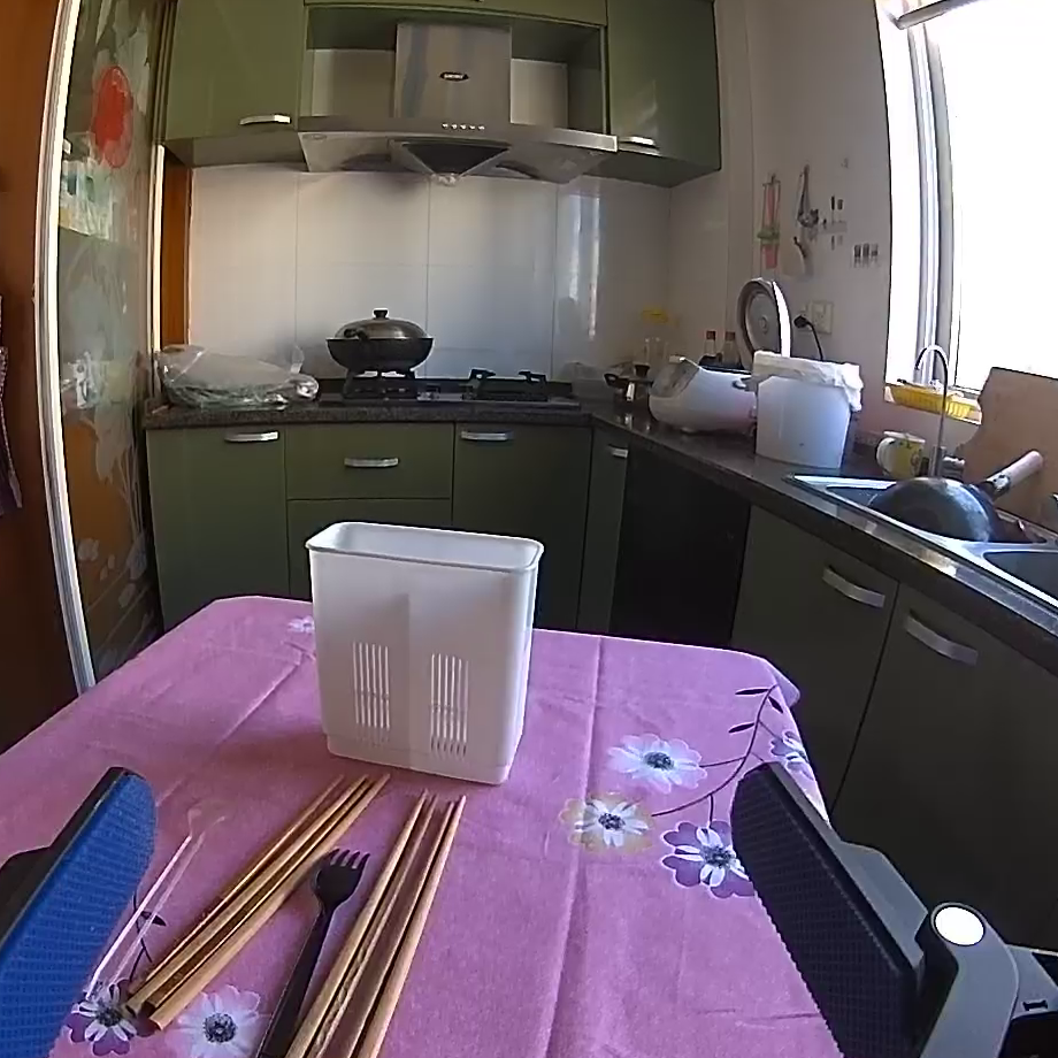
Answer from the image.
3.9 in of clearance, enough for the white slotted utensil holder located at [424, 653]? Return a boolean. false
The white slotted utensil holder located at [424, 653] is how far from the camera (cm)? ~44.4 cm
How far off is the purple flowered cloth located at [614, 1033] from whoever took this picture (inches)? ~10.9 in
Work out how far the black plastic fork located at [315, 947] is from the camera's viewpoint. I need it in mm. ~327 mm
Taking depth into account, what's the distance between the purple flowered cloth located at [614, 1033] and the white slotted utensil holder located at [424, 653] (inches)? ~10.0 in
